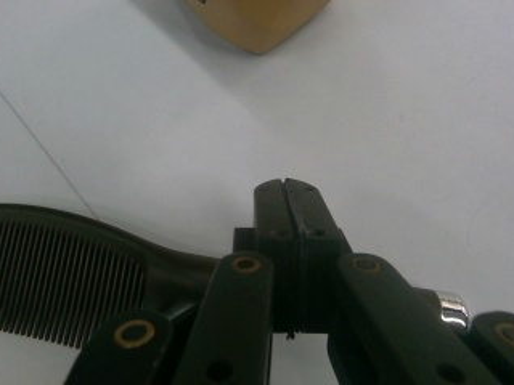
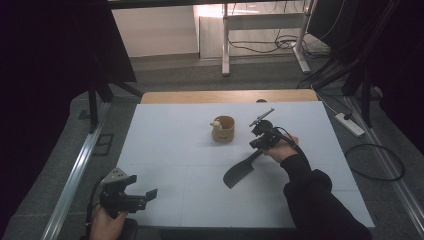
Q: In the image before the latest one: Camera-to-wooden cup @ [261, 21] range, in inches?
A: 5.4 inches
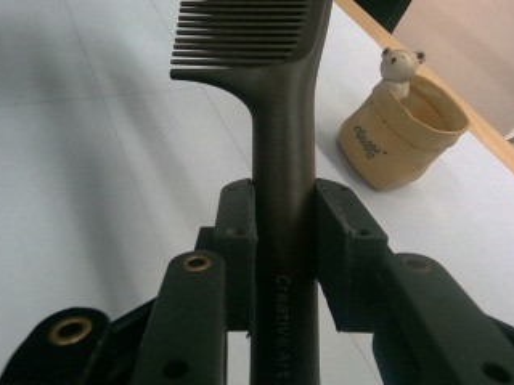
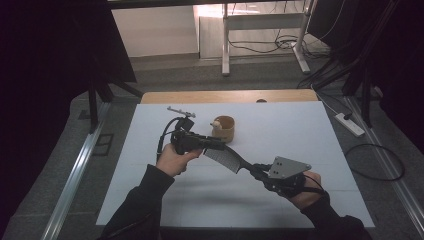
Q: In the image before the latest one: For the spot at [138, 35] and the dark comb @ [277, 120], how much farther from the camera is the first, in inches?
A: 10.6 inches
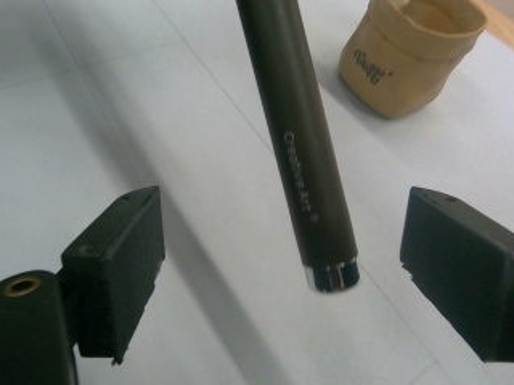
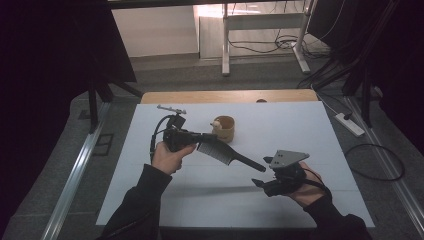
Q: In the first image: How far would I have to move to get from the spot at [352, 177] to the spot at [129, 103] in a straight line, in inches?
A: 4.2 inches
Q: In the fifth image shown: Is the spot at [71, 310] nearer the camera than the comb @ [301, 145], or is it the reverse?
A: The spot at [71, 310]
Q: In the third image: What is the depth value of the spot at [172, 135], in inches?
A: 11.4 inches
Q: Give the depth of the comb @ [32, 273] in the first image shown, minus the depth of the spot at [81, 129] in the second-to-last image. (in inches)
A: -4.1 inches
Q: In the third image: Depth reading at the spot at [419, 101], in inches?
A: 12.2 inches
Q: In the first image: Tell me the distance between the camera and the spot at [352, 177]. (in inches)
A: 5.9 inches
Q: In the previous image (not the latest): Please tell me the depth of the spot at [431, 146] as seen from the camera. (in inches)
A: 10.8 inches
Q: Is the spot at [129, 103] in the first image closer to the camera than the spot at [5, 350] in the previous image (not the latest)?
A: Nope
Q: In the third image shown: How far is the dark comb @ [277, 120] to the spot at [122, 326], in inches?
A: 2.3 inches
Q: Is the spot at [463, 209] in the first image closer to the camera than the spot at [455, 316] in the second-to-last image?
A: Nope
